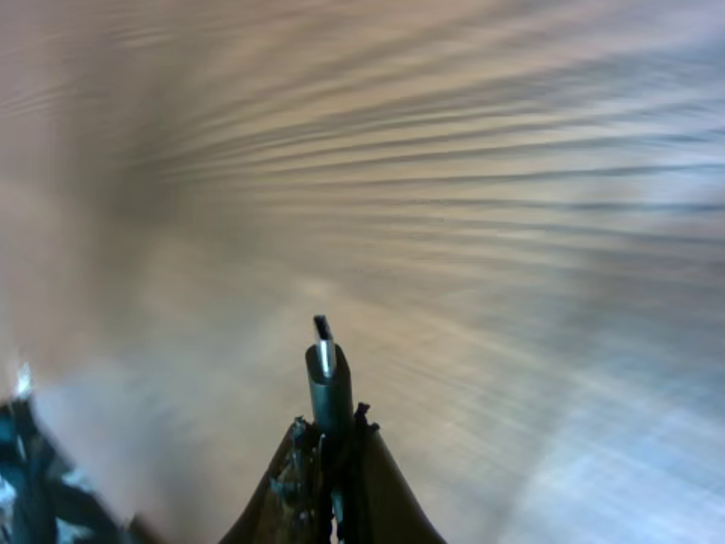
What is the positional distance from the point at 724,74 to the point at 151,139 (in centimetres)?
32.8

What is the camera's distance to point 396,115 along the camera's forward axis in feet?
0.673

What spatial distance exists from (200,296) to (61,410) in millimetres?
511

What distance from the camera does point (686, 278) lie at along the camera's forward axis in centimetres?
15.0

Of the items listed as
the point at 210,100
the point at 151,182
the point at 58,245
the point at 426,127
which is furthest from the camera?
the point at 58,245

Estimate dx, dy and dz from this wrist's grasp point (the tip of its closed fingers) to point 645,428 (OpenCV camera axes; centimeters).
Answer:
(9.9, 1.8, 7.3)

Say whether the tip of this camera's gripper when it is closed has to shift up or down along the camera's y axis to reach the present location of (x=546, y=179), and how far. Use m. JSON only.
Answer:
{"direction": "up", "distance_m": 0.066}

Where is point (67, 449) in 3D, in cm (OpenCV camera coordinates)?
(-45.3, 27.2, 73.2)

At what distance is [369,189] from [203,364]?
0.221 metres

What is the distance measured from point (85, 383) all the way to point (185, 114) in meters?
0.430

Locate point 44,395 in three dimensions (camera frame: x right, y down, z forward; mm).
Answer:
(-503, 195, 754)

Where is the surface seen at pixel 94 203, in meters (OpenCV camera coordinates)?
(-0.247, -0.063, 0.442)

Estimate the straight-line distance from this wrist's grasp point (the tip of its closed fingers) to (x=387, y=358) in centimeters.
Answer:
14.6

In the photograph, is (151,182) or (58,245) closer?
(151,182)

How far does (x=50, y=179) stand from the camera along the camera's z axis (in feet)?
1.664

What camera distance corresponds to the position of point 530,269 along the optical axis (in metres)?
0.182

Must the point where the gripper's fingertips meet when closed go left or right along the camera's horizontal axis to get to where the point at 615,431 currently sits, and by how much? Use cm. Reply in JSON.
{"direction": "right", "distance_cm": 9.2}

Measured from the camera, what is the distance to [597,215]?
0.532 ft

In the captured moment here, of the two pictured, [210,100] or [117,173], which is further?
[117,173]

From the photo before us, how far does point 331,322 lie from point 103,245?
0.980 ft

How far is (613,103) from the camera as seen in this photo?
0.498 ft

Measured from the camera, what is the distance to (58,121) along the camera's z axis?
1.501 feet

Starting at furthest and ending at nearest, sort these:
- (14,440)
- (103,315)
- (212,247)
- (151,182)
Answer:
(14,440) > (103,315) > (151,182) > (212,247)

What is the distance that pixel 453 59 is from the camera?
18.3cm

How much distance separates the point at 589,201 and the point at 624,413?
0.243ft

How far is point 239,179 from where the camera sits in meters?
0.286

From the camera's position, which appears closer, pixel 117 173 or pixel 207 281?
pixel 207 281
